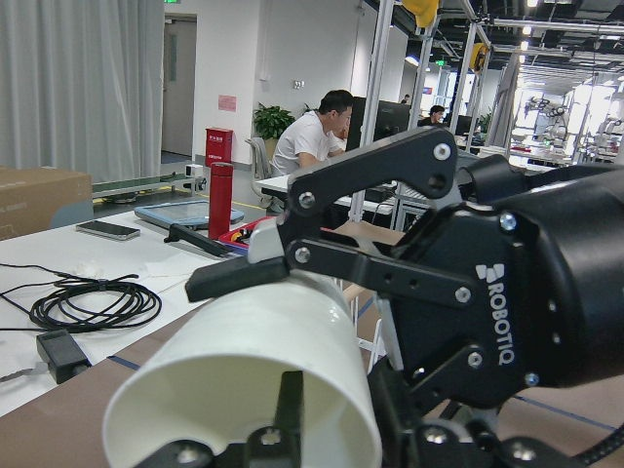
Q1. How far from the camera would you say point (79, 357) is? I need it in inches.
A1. 26.4 in

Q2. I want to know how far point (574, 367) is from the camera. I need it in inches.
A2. 5.9 in

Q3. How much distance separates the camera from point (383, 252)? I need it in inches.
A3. 7.0 in

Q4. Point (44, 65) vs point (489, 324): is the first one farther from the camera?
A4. yep

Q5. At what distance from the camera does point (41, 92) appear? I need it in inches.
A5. 134.1 in

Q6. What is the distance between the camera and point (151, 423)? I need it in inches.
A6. 5.9 in

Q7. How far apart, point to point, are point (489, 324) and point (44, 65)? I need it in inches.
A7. 159.8 in

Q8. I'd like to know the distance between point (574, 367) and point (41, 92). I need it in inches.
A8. 159.9 in

